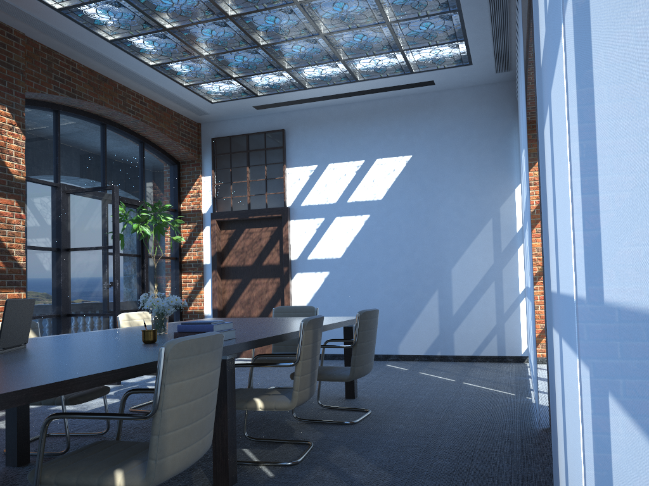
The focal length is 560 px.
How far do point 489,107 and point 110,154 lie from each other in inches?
217

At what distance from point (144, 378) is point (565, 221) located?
6.79m

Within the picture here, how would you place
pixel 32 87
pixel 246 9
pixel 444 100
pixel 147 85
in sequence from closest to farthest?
pixel 246 9 < pixel 32 87 < pixel 147 85 < pixel 444 100

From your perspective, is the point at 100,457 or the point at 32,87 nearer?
the point at 100,457

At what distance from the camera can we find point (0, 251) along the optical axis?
5.77 m

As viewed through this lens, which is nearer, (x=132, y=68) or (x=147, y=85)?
(x=132, y=68)

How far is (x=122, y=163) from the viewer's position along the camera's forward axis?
8.36 m

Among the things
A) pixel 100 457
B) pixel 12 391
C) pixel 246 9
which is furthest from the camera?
pixel 246 9

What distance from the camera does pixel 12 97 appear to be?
6.00 metres

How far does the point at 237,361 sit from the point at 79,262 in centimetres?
289

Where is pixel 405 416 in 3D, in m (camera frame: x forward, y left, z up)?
(4.79, -0.69, -1.29)

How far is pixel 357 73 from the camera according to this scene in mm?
7593

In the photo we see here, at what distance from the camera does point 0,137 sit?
5827mm

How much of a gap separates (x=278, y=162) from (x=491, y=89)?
3414 millimetres

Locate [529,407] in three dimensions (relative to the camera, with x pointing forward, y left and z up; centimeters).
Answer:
(501, -183, -127)

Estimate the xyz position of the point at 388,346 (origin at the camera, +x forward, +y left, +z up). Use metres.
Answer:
(8.45, -0.97, -1.22)

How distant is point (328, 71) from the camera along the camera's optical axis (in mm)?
7525

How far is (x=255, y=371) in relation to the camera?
767 centimetres

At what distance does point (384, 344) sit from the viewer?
848 centimetres

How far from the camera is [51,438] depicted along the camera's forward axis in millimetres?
4340

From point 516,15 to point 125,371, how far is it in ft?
17.0

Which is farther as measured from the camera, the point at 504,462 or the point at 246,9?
the point at 246,9

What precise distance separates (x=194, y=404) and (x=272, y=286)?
269 inches
